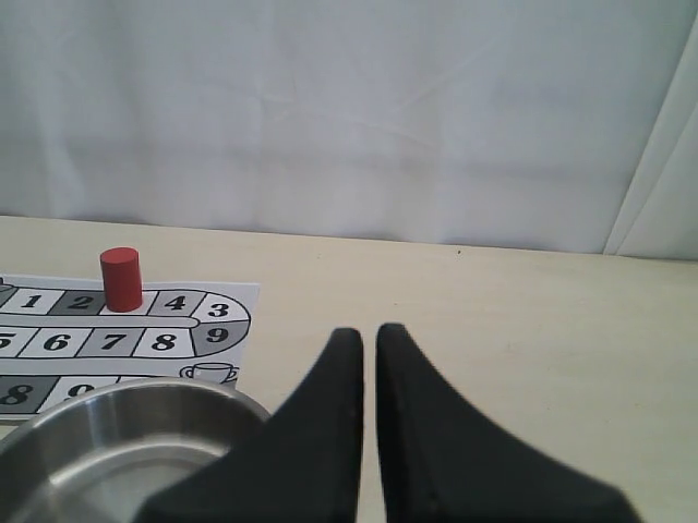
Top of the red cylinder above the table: 5.3 centimeters.
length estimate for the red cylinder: 6.4 centimeters.
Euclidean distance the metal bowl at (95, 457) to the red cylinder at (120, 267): 19.8 centimeters.
